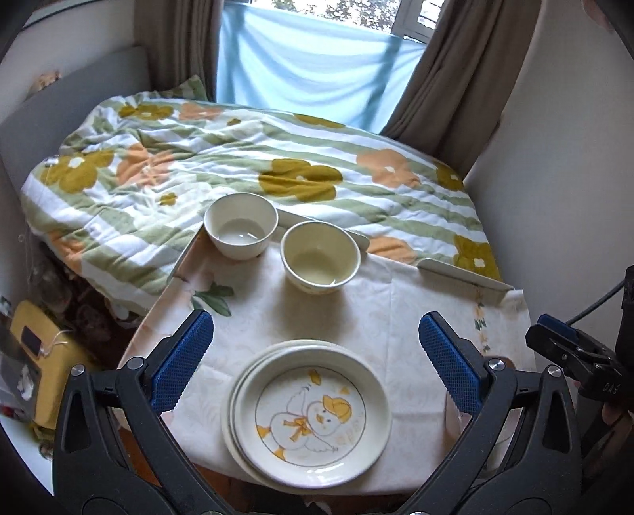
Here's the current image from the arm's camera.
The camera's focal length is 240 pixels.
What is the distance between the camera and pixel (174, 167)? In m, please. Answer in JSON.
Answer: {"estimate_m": 0.718}
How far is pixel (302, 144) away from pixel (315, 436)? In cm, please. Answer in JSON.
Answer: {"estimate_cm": 95.6}
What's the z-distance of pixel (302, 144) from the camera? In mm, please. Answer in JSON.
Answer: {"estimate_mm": 938}
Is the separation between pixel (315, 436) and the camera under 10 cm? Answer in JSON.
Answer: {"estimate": false}
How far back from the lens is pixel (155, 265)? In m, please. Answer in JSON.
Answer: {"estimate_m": 0.497}
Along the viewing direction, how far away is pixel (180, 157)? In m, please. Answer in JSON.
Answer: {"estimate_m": 0.755}
